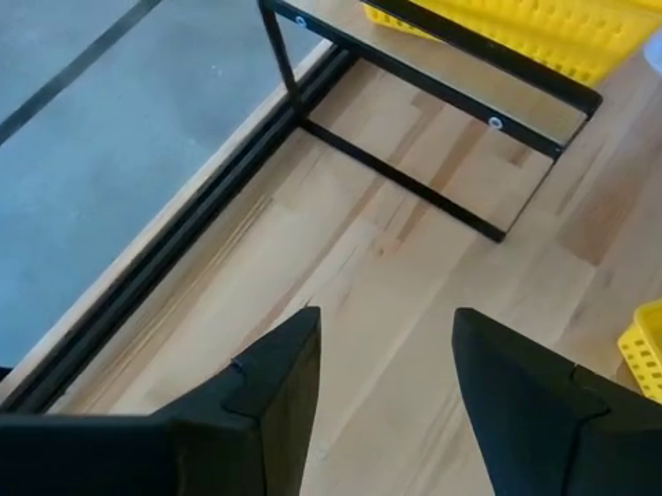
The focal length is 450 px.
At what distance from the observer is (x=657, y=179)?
1.164ft

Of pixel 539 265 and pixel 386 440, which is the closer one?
pixel 386 440

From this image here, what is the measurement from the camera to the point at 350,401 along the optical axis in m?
0.318

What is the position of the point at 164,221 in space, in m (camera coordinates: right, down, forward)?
(-0.134, -0.022, 0.369)

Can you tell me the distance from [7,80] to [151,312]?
69.28 inches

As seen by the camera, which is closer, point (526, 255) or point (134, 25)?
point (526, 255)

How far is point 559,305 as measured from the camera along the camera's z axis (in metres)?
0.327

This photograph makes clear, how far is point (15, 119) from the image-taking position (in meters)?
1.580

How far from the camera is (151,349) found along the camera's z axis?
1.142ft

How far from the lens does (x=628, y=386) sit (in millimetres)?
301

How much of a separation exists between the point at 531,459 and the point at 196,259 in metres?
0.335

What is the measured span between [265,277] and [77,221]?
1273 millimetres

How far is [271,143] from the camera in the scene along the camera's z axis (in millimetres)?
392

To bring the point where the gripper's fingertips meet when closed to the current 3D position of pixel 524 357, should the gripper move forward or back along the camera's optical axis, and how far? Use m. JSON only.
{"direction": "back", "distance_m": 0.033}

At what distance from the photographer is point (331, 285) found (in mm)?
351

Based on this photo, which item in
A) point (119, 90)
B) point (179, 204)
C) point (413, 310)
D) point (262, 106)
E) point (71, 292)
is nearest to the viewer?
point (413, 310)

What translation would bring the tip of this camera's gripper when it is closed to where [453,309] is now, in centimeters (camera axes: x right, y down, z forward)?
(7.7, 2.7, 22.6)

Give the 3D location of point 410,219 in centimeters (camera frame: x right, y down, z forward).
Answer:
(6.5, -2.3, 36.5)

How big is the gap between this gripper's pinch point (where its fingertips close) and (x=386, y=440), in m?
0.229

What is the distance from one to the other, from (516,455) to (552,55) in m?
0.213

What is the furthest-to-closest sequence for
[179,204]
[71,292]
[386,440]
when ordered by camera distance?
1. [71,292]
2. [179,204]
3. [386,440]

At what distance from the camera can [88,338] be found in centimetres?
34.4

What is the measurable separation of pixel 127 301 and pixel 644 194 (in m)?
0.423

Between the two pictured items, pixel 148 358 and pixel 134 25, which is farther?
pixel 134 25

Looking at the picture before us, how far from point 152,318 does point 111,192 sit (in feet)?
4.023

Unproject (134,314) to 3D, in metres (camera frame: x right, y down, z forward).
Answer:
(-0.155, 0.053, 0.360)

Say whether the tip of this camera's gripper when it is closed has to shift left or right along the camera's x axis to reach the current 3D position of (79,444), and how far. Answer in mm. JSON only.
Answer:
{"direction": "left", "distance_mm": 35}
